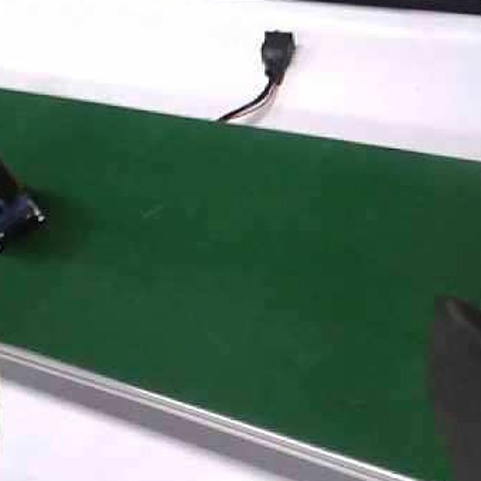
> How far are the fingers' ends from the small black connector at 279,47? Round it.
~37 cm
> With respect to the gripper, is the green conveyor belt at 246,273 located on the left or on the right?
Right
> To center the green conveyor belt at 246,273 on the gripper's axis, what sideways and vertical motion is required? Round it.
Right: 2 cm, down: 8 cm
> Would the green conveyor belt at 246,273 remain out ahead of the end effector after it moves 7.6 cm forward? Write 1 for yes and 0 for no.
1
